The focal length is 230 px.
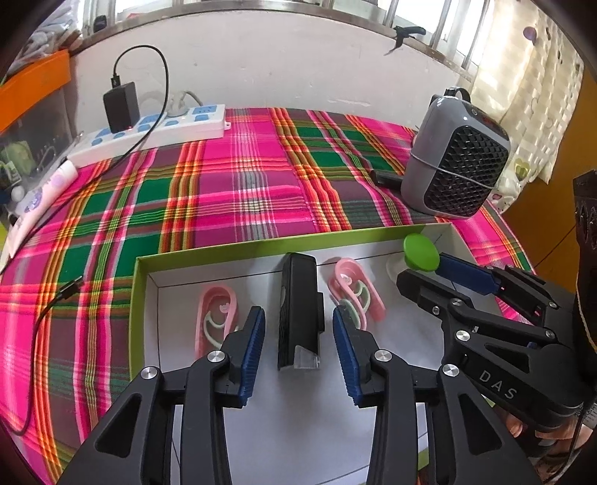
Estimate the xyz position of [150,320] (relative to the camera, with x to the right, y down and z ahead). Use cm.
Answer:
(-8.6, 3.9, 11.1)

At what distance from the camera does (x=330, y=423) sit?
10.4 centimetres

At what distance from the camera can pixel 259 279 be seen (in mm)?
149

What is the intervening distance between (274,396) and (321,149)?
270 millimetres

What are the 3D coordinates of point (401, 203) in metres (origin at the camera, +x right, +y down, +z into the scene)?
(0.110, -0.054, 0.224)

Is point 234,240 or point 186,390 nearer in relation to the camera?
point 186,390

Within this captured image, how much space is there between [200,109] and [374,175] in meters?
0.251

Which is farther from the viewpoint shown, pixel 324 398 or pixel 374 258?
pixel 374 258

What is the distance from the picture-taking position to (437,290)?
0.115 meters

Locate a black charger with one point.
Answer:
(121, 105)

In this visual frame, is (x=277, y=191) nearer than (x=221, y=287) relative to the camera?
No

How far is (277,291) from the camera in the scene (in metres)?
0.147

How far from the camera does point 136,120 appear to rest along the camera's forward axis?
0.736ft

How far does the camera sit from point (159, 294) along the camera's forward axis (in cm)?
13.0

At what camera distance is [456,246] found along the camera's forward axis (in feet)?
0.545

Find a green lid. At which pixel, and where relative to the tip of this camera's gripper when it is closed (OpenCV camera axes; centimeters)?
(420, 252), offset (8.7, -3.6, 1.7)

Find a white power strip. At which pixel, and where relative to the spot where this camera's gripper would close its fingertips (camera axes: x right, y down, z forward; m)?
(180, 128), offset (-0.146, -0.191, 0.098)

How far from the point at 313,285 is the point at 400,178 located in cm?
18.9

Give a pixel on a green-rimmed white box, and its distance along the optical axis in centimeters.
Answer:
(239, 247), 12.5 centimeters

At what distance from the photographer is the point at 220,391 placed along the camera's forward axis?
0.065 m

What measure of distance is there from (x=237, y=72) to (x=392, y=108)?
0.358 meters
